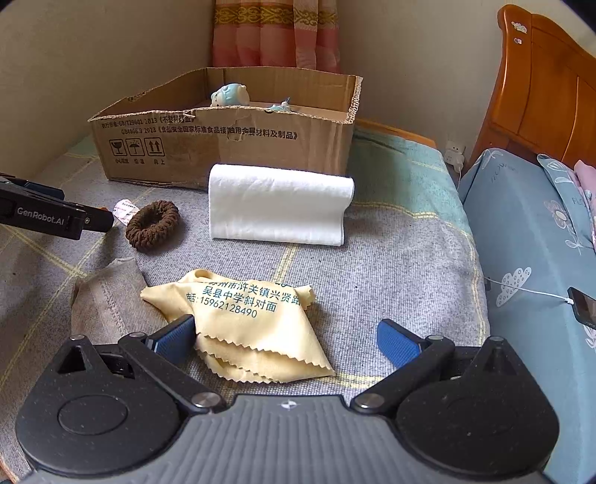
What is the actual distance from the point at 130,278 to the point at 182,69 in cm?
63.3

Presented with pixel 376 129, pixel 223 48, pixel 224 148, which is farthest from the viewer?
pixel 223 48

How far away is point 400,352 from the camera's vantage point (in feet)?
0.347

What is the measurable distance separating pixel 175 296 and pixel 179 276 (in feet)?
0.118

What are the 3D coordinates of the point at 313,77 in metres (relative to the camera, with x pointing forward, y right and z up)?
(0.340, 0.033, 0.258)

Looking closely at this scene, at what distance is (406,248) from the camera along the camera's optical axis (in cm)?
19.2

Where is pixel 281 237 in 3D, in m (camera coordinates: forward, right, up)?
(0.191, -0.006, 0.013)

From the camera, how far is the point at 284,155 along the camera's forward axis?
0.191m

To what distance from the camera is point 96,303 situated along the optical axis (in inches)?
5.07

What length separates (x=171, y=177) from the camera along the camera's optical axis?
0.229 meters

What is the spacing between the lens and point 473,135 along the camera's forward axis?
88.2 cm

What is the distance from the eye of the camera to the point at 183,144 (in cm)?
20.0

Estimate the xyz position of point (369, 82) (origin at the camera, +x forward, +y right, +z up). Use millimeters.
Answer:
(884, 305, 668)

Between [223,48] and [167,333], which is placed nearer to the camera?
[167,333]

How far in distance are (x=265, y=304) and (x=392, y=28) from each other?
1.098m

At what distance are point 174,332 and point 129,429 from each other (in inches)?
2.50

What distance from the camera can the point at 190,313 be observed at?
13.2cm

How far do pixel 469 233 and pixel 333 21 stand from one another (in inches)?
30.93

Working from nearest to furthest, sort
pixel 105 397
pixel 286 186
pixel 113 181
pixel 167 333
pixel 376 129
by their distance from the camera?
pixel 105 397
pixel 167 333
pixel 286 186
pixel 113 181
pixel 376 129

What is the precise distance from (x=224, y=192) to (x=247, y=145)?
0.141 feet

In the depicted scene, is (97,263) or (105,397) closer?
(105,397)

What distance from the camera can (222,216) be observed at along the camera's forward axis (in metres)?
0.187

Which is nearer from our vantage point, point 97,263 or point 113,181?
point 97,263
